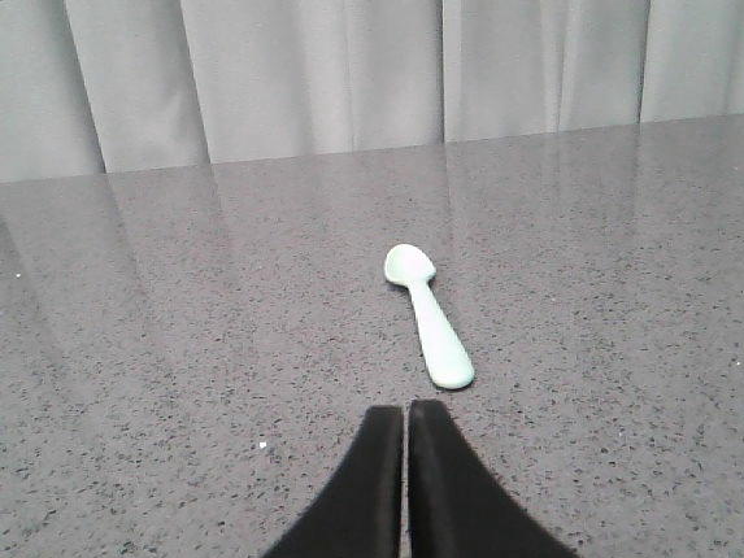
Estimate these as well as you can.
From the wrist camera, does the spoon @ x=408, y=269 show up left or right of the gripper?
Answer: right
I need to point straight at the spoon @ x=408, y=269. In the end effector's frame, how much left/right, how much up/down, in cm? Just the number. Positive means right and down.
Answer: 1.0, 7.2
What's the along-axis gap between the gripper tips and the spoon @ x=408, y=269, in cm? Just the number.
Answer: 29.1
